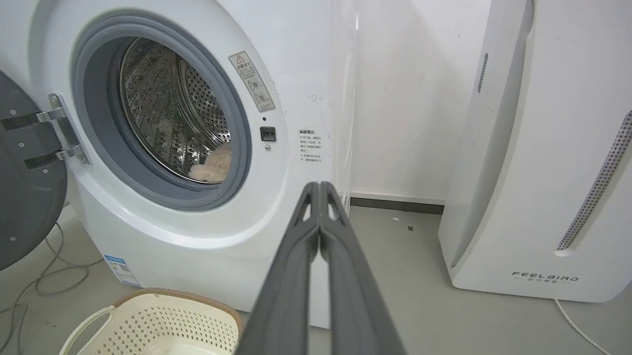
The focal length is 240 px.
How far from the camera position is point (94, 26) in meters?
0.344

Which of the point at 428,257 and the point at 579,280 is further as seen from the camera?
the point at 428,257

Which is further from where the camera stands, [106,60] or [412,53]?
[412,53]

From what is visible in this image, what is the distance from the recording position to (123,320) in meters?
0.490

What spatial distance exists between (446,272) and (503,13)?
646 millimetres

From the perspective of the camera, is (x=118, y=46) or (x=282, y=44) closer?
(x=282, y=44)

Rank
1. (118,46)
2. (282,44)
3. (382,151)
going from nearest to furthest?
(282,44), (118,46), (382,151)

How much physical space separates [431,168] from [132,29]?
2.804 feet

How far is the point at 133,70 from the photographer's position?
490 millimetres

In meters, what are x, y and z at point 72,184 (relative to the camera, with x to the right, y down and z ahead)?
(-0.522, 0.021, 0.504)

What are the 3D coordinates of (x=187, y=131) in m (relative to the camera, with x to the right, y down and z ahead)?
(-0.364, -0.124, 0.692)

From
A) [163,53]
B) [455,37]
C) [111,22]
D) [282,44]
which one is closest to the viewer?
[282,44]

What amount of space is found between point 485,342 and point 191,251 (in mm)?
691

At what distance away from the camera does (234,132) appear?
0.370m

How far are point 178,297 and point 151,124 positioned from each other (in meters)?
0.402

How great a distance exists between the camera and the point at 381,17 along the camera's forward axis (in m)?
0.665

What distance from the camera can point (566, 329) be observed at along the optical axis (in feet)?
1.769

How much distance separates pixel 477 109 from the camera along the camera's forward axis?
53.6cm

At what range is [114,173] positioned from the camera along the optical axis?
1.584 feet

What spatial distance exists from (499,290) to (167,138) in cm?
94.2

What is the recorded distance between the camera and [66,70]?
15.49 inches

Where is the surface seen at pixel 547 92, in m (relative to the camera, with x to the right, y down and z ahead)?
(0.372, -0.132, 0.376)

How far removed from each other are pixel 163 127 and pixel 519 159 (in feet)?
2.566
